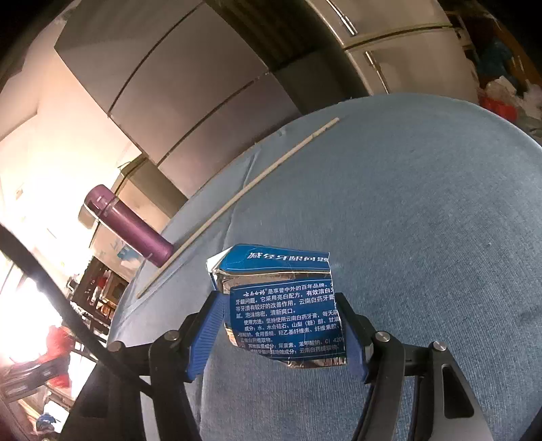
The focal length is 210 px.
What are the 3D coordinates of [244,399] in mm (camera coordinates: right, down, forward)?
(-22, 119, 121)

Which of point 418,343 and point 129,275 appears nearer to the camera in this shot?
point 418,343

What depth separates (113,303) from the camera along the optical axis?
8.020ft

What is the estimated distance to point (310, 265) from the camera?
0.368 feet

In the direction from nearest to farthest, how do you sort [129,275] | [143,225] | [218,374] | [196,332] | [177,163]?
1. [196,332]
2. [218,374]
3. [143,225]
4. [177,163]
5. [129,275]

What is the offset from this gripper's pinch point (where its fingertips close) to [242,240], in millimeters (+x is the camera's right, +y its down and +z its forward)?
(-41, -36, 130)

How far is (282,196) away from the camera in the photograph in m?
0.267

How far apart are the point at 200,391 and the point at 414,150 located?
322mm

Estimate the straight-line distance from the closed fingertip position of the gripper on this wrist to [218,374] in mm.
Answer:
97

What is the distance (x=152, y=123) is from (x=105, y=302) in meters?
3.264

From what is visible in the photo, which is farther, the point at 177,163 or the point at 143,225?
the point at 177,163

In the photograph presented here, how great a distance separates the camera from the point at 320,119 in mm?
380

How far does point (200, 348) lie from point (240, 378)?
8.9 centimetres

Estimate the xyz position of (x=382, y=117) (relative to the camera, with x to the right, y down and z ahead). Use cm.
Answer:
(16.6, -18.8, 24.8)

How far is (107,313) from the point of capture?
242.3 cm

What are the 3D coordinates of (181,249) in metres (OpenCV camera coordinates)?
(-0.178, 0.018, 0.371)

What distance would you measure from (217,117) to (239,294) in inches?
24.78

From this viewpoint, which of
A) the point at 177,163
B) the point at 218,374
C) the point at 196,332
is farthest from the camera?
the point at 177,163

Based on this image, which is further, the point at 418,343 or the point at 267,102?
the point at 267,102

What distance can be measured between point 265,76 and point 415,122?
1.503ft

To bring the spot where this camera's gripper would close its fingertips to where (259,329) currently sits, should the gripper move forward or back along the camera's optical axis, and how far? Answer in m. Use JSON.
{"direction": "back", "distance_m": 0.028}

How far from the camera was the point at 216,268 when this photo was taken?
0.120 meters

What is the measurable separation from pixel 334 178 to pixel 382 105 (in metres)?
0.213

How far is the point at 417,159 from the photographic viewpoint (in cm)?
16.1

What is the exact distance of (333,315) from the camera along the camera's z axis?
9.6 cm

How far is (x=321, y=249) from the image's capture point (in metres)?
0.173

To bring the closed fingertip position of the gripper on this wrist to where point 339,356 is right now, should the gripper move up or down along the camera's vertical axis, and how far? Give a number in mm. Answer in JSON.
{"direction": "down", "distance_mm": 22}
